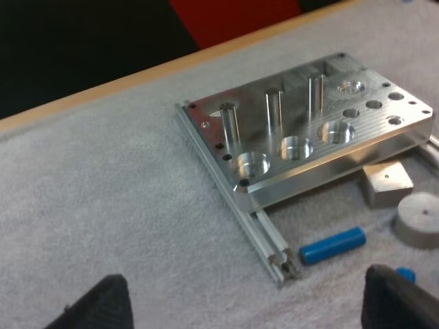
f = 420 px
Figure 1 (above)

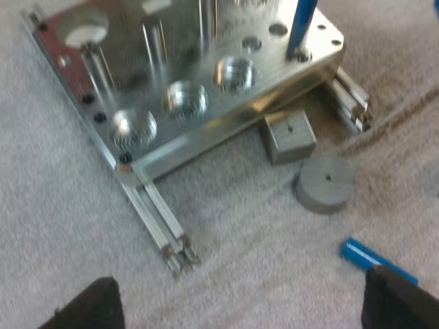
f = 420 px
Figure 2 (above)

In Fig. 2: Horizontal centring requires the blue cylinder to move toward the left.
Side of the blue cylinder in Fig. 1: right.
